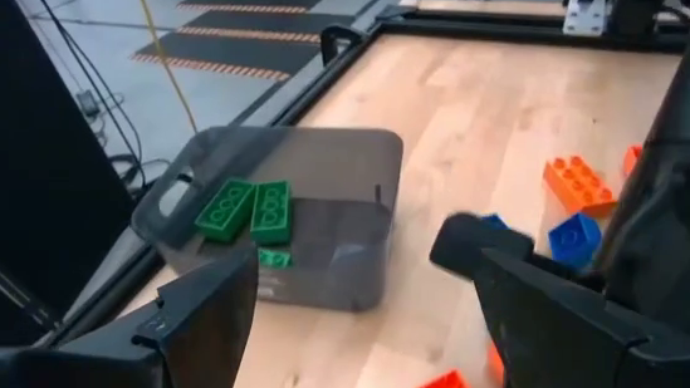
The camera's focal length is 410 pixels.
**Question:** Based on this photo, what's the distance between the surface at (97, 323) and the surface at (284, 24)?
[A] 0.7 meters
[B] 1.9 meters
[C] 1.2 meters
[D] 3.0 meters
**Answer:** [D]

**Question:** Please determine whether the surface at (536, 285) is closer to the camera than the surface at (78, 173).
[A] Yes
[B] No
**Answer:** [A]

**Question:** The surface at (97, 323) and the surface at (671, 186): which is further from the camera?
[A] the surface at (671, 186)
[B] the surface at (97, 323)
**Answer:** [B]

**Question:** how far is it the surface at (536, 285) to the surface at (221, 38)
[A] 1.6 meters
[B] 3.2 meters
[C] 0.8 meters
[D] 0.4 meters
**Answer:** [B]

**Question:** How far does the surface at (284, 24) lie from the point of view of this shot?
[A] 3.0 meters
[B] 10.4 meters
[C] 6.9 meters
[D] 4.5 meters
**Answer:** [A]

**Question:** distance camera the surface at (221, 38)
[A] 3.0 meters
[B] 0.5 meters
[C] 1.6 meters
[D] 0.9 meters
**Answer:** [A]

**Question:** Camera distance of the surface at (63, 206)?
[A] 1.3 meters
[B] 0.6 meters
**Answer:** [A]

